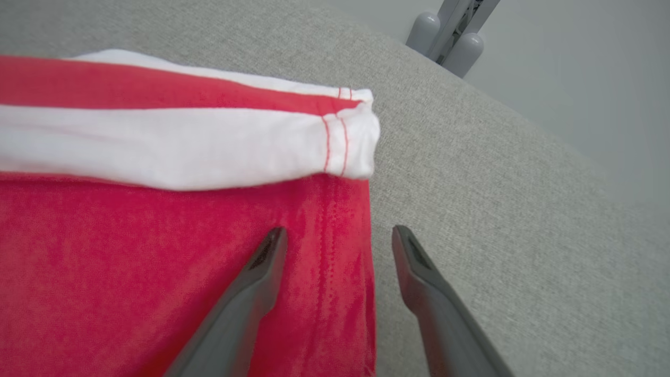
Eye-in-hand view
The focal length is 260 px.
What's the z-distance of the surface at (435,189) from the camera (cm)? Just the number.
Answer: 13.8
how far between the surface at (547,285) and the surface at (576,324)
Report lengths in cm. Just the number.
Answer: 2.2
How much farther than the surface at (576,324) is the surface at (599,134) from the camera (cm)? Just the number.
Answer: 28.2
How far does the camera sit from the surface at (111,31) (cm)? Just the number.
Answer: 15.4
